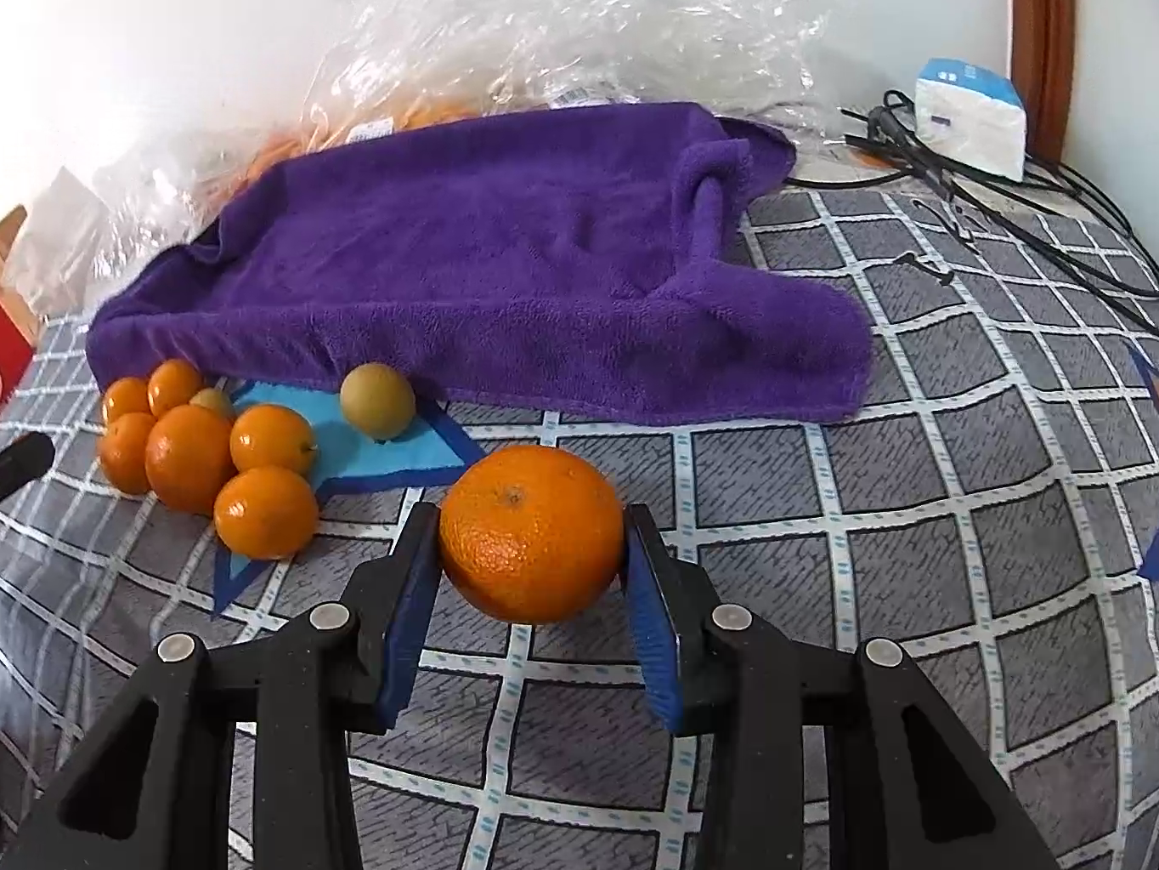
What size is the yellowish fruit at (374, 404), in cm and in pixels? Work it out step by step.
Actual span ~ 2.4 cm
Edge pixels: (360, 430), (395, 370)
Span in the image = sqrt((395 - 360)**2 + (430 - 370)**2) = 69 px
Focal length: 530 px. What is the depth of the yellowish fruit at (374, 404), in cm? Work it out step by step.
Distance from the camera = focal length * actual span / span in the image = 530 * 2.4 / 69 = 18.4 cm
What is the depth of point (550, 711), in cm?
10.7
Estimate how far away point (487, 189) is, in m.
0.302
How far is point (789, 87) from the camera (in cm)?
30.8
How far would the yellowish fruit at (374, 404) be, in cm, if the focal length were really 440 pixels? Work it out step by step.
Distance from the camera = focal length * actual span / span in the image = 440 * 2.4 / 69 = 15.3 cm
